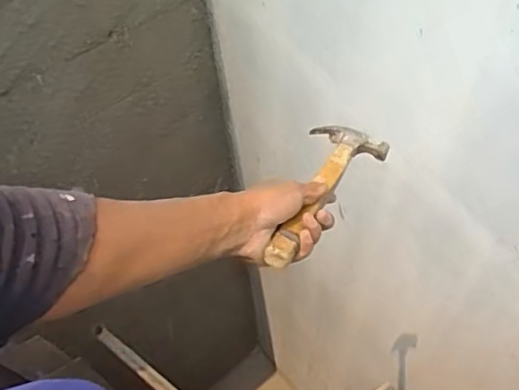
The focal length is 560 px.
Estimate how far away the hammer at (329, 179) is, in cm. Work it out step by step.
Edges: (338, 125), (284, 268)
Physical span across the view ≈ 17.5 cm
Span in the image = sqrt((338 - 284)^2 + (268 - 125)^2) = 153 px
Distance from the camera = focal length * physical span / span in the image = 560 * 17.5 / 153 = 64.1 cm
